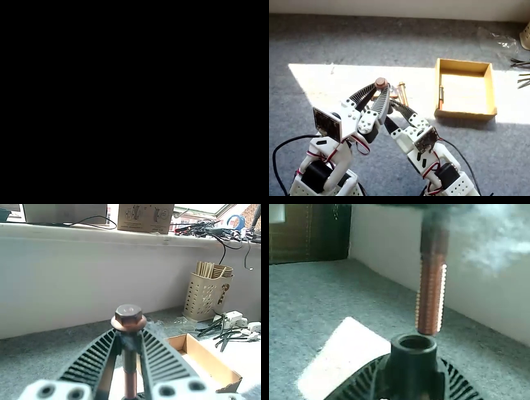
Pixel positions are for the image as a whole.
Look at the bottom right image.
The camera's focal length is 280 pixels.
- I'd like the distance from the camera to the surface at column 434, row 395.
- 11.6 cm
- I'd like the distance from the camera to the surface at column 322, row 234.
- 73.7 cm
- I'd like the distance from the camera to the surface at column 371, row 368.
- 11.6 cm
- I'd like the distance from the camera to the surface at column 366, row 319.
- 49.2 cm
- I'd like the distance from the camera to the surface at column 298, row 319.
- 46.1 cm
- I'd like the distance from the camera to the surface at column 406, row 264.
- 65.7 cm
